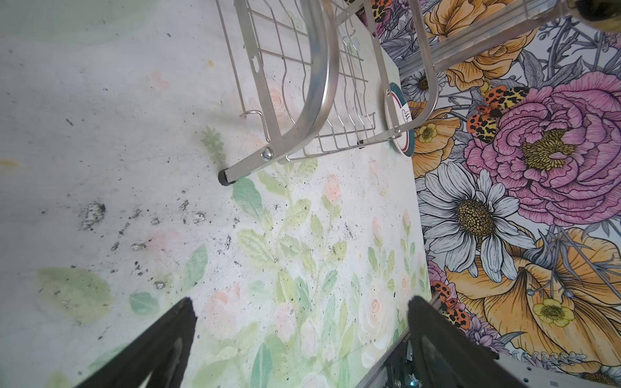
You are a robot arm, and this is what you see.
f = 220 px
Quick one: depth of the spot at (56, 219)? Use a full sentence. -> From the viewpoint of this photo, the spot at (56, 219) is 5.3 in away.
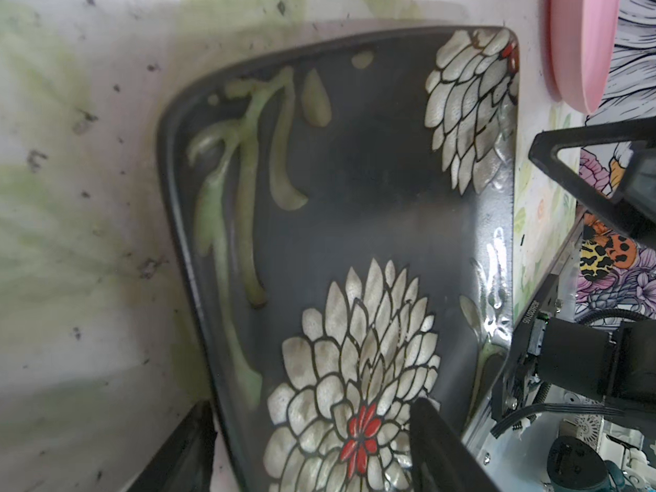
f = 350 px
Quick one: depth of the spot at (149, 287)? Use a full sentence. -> From the viewpoint of this photo, the spot at (149, 287) is 3.5 in away.
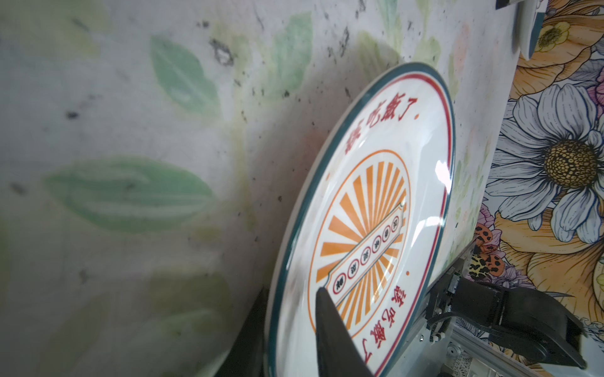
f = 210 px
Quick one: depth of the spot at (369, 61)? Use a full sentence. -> From the viewpoint of this photo, the spot at (369, 61) is 4.5 in away.
